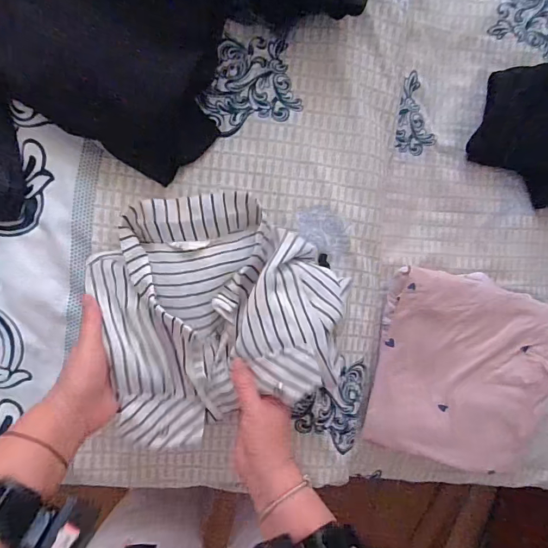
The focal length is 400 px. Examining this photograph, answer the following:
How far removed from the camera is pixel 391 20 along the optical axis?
0.523 meters

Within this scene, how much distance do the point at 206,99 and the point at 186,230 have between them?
18.0cm

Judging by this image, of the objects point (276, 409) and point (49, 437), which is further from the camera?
point (276, 409)

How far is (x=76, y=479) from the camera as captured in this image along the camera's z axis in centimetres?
50.8

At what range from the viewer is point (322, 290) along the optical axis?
0.443 metres

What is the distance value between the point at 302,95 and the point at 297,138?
55 mm

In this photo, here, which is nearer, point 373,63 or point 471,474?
point 373,63

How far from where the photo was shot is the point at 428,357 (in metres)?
0.553

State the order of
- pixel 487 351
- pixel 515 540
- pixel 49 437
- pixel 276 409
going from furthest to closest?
pixel 515 540
pixel 487 351
pixel 276 409
pixel 49 437

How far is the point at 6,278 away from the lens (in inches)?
18.38

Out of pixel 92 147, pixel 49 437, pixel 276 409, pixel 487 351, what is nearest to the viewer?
pixel 49 437

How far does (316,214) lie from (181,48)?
0.251m

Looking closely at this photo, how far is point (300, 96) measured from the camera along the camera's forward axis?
20.45 inches

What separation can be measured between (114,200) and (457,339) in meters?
0.485

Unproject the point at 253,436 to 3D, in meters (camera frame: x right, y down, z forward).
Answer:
(-0.020, 0.163, 0.400)

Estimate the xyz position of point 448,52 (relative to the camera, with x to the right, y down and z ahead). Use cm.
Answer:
(25.7, -32.4, 58.9)

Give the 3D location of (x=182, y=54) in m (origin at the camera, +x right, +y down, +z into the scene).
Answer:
(-0.105, -0.255, 0.478)

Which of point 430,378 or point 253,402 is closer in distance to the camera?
point 253,402

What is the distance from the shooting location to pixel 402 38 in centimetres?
53.2

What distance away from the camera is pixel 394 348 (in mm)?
555

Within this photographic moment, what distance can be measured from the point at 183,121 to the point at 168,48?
79mm

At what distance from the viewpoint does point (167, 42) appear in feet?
1.540

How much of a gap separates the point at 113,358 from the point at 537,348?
0.549 metres
